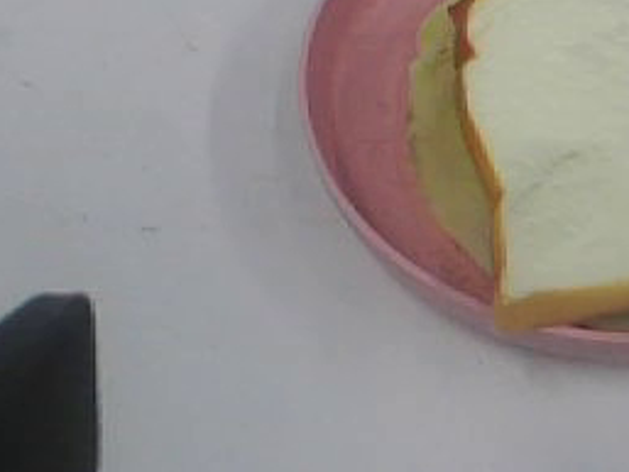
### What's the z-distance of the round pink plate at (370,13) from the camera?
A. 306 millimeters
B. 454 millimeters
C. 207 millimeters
B. 454 millimeters

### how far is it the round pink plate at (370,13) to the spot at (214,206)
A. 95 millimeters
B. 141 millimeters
A. 95 millimeters

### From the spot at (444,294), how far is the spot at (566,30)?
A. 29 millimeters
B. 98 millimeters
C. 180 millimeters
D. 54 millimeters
B. 98 millimeters

